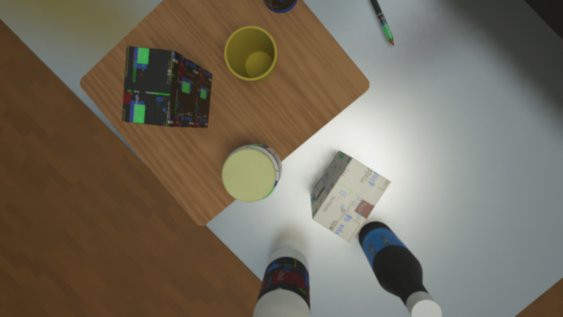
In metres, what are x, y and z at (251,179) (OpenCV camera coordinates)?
(-0.043, 0.031, 0.459)

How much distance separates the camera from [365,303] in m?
0.564

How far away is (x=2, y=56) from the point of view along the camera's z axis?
127.7 cm

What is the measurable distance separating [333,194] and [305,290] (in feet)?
0.499

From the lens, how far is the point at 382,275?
1.325ft

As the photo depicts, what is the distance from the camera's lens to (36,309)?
1.365 metres

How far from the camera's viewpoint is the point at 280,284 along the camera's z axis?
430 mm

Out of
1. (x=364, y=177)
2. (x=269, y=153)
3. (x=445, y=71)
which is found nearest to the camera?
(x=364, y=177)

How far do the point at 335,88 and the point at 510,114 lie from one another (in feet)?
0.946

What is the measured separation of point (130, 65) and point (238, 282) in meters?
1.093

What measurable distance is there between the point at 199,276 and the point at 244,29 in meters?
1.119

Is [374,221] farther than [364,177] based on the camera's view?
Yes

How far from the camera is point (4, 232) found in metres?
1.344

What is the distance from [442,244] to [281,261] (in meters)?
0.280

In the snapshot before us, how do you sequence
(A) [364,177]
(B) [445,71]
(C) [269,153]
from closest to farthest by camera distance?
(A) [364,177] < (C) [269,153] < (B) [445,71]

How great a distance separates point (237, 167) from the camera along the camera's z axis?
1.507ft

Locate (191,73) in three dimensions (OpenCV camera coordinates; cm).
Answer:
(-12.8, -12.0, 44.9)

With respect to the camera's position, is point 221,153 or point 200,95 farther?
point 221,153

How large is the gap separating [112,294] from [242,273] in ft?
1.864

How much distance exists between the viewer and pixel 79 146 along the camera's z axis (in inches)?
50.66

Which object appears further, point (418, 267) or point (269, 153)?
point (269, 153)

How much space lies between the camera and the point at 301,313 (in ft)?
1.247

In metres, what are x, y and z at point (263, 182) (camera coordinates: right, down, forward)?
(-0.026, 0.035, 0.459)
